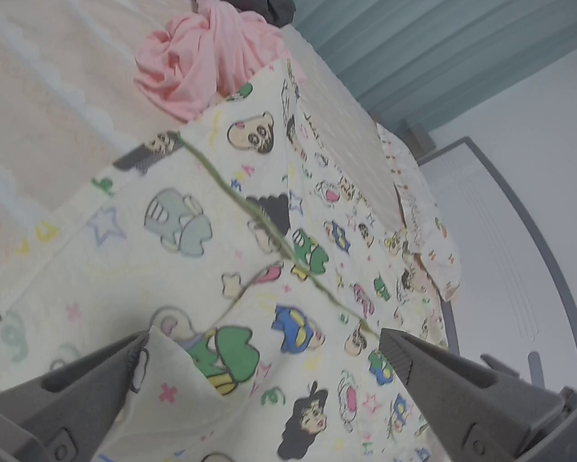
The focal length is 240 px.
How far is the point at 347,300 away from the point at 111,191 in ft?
0.760

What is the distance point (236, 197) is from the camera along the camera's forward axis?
18.1 centimetres

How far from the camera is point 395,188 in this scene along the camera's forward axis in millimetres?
757

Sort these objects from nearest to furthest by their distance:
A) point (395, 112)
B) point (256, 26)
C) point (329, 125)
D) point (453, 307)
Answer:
point (256, 26) < point (329, 125) < point (453, 307) < point (395, 112)

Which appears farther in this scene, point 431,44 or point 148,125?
point 431,44

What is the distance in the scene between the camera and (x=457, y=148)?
3.786 feet

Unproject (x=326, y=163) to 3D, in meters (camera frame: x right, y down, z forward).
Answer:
(0.061, -0.106, 0.362)

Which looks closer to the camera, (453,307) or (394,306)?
(394,306)

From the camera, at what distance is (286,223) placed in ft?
0.685

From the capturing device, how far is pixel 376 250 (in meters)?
0.365

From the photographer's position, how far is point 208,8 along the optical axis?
178 millimetres

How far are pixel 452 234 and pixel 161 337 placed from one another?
3.736ft

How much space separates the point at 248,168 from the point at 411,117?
1.726 meters

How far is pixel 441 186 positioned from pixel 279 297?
1.267 metres

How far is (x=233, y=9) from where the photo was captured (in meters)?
0.205

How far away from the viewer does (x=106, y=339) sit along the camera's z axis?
82 millimetres

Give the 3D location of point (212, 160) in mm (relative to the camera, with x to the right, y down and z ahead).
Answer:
(-59, -55, 171)

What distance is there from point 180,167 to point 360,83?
5.150 ft

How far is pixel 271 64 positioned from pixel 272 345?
0.871 feet

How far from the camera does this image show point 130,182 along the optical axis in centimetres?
12.0

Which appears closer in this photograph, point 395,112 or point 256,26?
point 256,26

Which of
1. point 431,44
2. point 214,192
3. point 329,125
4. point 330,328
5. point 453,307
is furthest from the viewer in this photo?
point 431,44

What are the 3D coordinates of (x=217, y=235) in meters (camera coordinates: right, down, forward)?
(-0.049, 0.003, 0.159)
